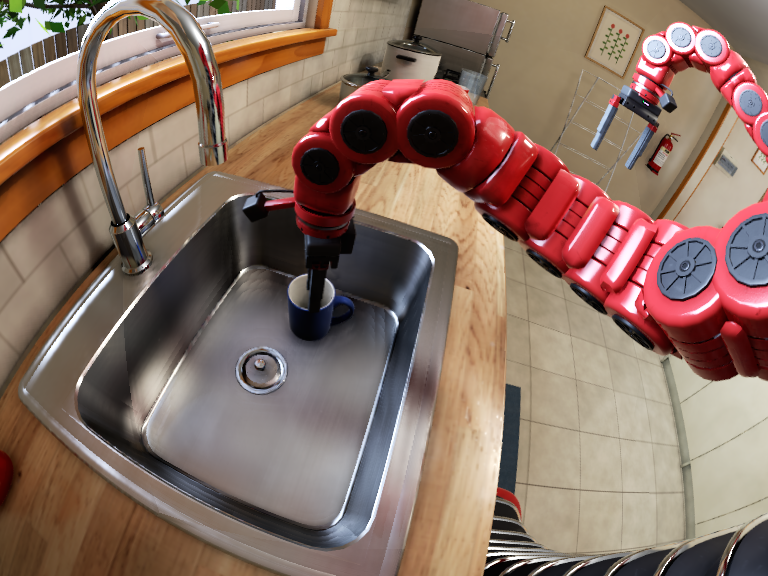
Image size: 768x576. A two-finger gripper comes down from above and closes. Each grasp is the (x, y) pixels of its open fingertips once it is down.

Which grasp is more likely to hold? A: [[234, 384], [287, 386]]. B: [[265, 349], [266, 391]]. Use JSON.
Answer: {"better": "B", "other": "slips"}

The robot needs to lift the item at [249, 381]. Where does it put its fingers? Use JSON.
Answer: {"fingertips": [[235, 367], [287, 371]]}

